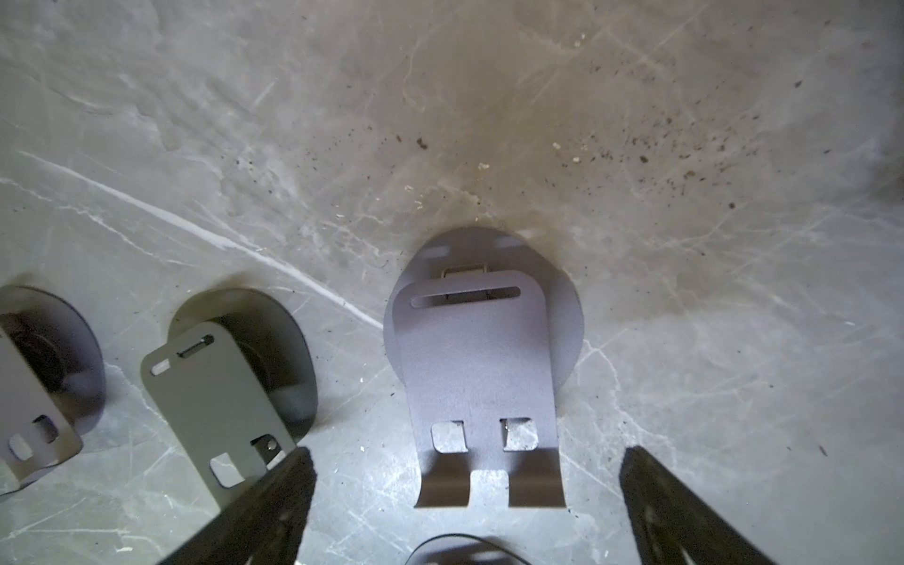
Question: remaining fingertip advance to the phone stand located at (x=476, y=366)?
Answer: Looks like 3.5 cm.

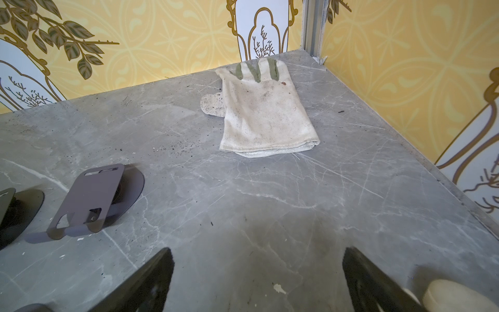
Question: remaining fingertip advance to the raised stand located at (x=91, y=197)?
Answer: Looks like 9.8 cm.

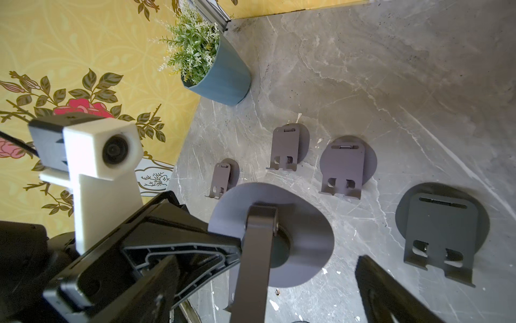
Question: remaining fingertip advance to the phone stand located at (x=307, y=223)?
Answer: Looks like 2.2 cm.

